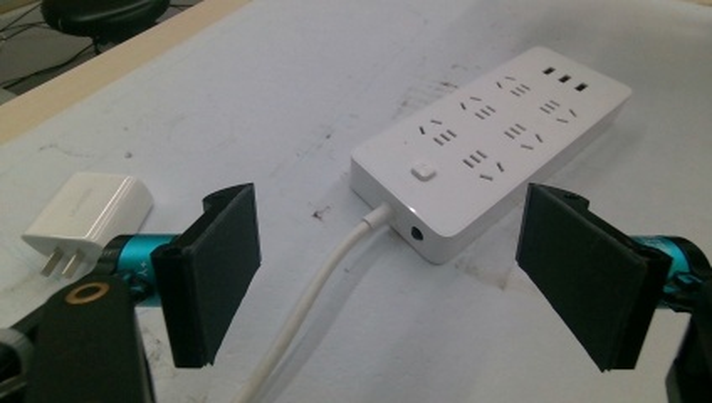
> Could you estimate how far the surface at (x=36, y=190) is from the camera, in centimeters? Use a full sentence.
From the lens, the surface at (x=36, y=190) is about 25.1 centimeters away.
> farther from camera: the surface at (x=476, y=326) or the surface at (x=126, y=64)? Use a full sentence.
Measured from the camera, the farther of the surface at (x=476, y=326) and the surface at (x=126, y=64) is the surface at (x=126, y=64).
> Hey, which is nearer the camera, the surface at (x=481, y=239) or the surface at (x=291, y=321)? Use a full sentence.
Comparing the surface at (x=481, y=239) and the surface at (x=291, y=321), the smaller distance from the camera belongs to the surface at (x=291, y=321).
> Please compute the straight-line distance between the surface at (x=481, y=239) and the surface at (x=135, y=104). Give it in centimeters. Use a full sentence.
The distance from the surface at (x=481, y=239) to the surface at (x=135, y=104) is 30.0 centimeters.
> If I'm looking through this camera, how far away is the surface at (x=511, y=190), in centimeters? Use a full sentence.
Relative to the camera, the surface at (x=511, y=190) sits at a depth of 21.4 centimeters.
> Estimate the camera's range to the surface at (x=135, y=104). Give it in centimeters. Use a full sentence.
The range from the camera to the surface at (x=135, y=104) is 31.1 centimeters.
